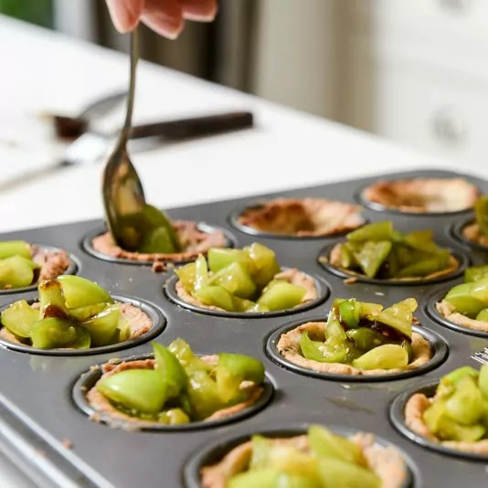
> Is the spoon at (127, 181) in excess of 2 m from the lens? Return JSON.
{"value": false}
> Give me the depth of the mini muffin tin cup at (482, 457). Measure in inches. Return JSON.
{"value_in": 22.2}
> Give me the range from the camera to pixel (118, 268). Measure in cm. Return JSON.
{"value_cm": 75.2}
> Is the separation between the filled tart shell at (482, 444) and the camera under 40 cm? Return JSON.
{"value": false}
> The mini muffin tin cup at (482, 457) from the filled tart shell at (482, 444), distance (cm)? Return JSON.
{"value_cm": 1.0}
